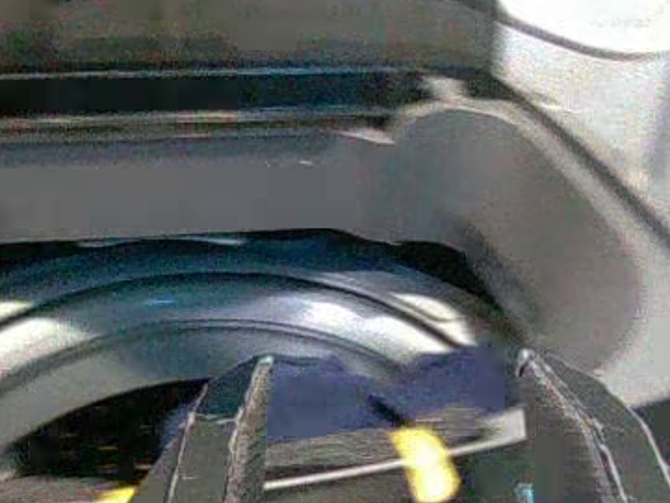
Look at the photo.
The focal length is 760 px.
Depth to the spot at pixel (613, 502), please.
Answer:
Somewhere near 7.6 cm.
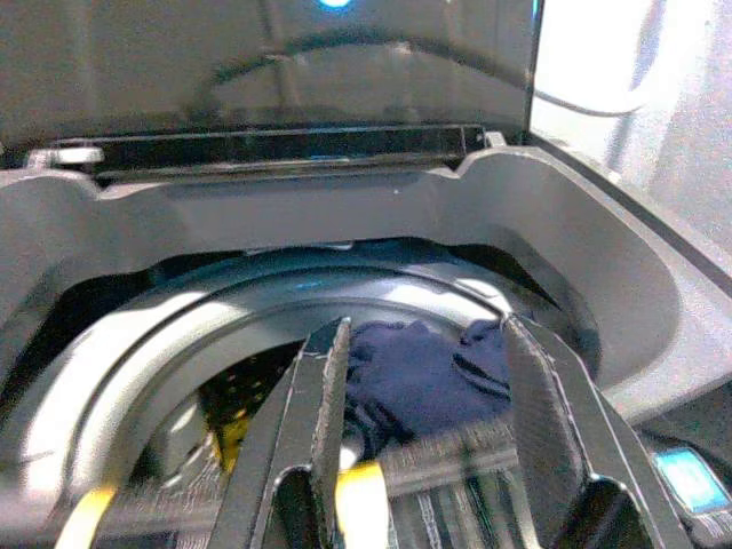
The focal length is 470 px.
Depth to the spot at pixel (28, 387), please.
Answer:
Somewhere near 35.0 cm.
